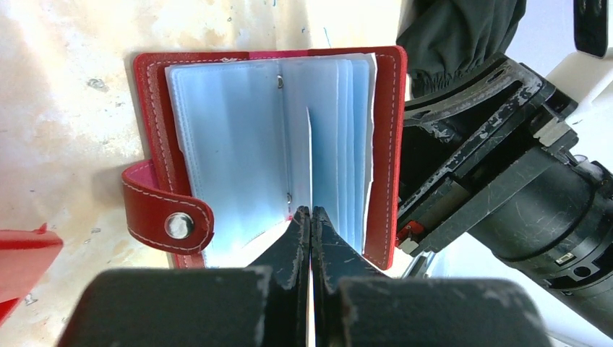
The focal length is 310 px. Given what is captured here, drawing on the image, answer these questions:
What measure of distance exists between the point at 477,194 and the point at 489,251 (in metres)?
0.659

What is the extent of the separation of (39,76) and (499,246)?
20.0cm

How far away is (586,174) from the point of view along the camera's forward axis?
0.466 ft

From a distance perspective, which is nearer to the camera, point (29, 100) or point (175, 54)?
point (29, 100)

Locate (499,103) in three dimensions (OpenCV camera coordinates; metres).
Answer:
(0.078, -0.029, 0.128)

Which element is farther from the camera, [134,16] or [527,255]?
[527,255]

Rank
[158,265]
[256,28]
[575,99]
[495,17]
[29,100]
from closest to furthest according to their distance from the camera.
[29,100] < [575,99] < [158,265] < [256,28] < [495,17]

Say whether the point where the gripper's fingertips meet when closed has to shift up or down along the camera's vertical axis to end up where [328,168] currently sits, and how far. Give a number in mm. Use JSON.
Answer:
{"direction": "up", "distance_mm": 22}

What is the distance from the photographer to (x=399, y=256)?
44.2 cm

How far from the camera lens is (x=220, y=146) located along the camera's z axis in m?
0.139

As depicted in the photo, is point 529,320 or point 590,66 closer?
point 529,320

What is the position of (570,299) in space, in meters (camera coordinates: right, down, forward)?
(0.126, 0.061, 0.150)

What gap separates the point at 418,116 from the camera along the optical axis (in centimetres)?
14.6

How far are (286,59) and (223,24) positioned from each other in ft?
0.113

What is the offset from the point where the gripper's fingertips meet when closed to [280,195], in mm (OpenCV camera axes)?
(-16, -8, 16)

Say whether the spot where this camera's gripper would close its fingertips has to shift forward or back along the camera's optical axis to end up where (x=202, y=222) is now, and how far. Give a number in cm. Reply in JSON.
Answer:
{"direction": "back", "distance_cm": 4.1}

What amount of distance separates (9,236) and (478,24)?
0.349m

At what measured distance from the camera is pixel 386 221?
148 millimetres

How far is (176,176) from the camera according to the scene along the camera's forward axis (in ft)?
0.433

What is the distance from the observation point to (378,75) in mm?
130

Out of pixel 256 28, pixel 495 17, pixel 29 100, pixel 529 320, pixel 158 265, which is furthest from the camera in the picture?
pixel 495 17

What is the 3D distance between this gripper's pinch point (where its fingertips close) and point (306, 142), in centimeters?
3.4

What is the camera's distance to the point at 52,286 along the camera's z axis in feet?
0.366

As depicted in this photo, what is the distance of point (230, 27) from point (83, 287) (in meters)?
0.129

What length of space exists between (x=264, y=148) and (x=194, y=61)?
0.162 feet

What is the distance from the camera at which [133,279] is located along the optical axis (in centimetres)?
3.2

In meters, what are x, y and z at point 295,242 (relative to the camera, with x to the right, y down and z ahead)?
(-0.005, 0.021, 0.097)
